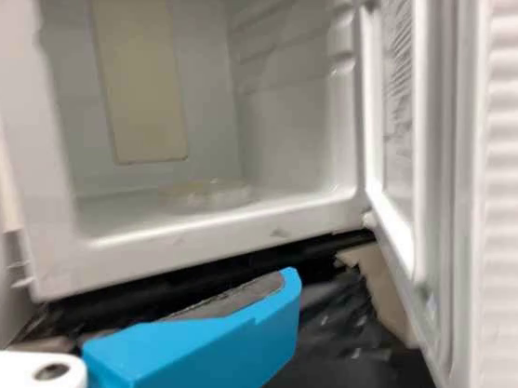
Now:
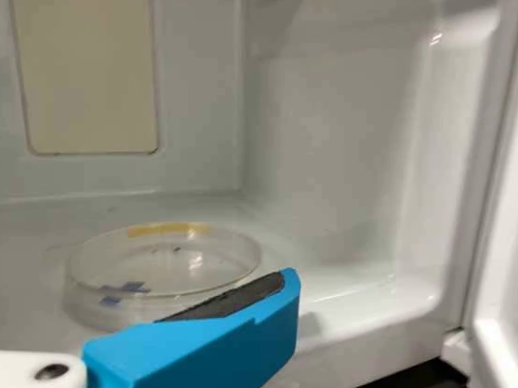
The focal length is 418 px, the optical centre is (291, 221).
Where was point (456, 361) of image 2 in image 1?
[369, 225]
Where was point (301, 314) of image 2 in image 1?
[289, 205]
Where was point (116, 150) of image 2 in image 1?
[164, 158]
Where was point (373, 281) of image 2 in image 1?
[324, 195]
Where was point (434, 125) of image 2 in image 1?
[339, 111]
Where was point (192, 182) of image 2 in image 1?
[211, 176]
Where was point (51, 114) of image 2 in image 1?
[126, 140]
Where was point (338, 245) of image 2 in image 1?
[306, 187]
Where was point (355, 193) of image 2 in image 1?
[310, 155]
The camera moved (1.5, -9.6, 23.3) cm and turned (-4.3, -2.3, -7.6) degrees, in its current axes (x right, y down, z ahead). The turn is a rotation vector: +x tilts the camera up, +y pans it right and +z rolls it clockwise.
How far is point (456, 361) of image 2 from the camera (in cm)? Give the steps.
In image 1: (369, 225)
Lens distortion: small
Corrected for the turn = (369, 225) rotated by (4.3, 2.3, 7.6) degrees = (387, 205)
Shift in y = 205 − 361 = -156 px
Pixels from centre = 205 − 221 = -16 px
Depth = (focal length × move down − pixels from centre × move ahead) / shift = (418 × (-9.6) − (-16) × 23.3) / (-156) = (-4012.8 − (-372.8)) / (-156) = -3640 / (-156) = 23.3 cm
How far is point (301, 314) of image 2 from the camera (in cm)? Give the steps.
In image 1: (289, 205)
Lens distortion: small
Corrected for the turn = (289, 205) rotated by (4.3, 2.3, 7.6) degrees = (310, 174)
Shift in y = 174 − 314 = -140 px
Pixels from centre = 174 − 221 = -47 px
Depth = (focal length × move down − pixels from centre × move ahead) / shift = (418 × (-9.6) − (-47) × 23.3) / (-140) = (-4012.8 − (-1095.1)) / (-140) = -2917.7 / (-140) = 20.8 cm
